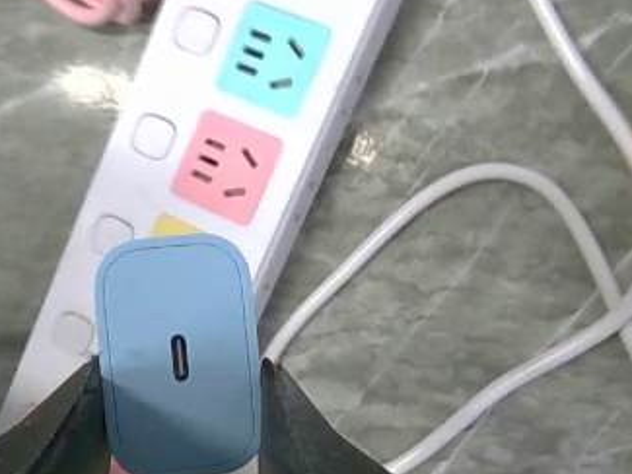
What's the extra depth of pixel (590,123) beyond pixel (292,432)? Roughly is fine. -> 183 millimeters
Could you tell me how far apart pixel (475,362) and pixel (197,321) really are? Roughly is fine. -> 185 millimeters
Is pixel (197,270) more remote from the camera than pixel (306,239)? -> No
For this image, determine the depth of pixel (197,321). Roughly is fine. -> 129 millimeters
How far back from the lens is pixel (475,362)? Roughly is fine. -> 294 millimeters
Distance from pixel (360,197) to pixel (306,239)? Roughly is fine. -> 27 millimeters
